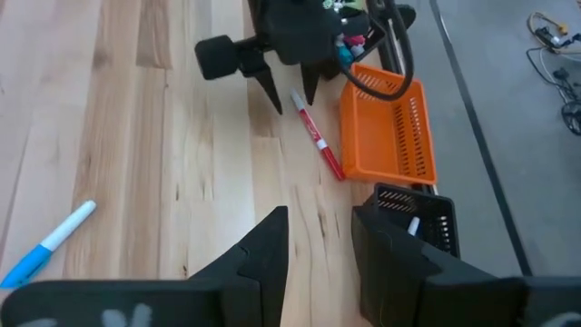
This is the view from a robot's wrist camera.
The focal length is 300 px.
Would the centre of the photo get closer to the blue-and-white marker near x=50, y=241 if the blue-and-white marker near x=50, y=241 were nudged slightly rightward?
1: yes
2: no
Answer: 1
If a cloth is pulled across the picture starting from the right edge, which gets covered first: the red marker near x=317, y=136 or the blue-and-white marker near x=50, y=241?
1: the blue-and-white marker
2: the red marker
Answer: 2
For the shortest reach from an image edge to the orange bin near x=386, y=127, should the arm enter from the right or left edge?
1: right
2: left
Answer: 1
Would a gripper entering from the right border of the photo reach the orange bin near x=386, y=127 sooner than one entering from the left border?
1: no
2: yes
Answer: 2
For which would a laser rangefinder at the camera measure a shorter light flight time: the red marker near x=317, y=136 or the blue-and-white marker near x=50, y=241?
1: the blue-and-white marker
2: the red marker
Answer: 1
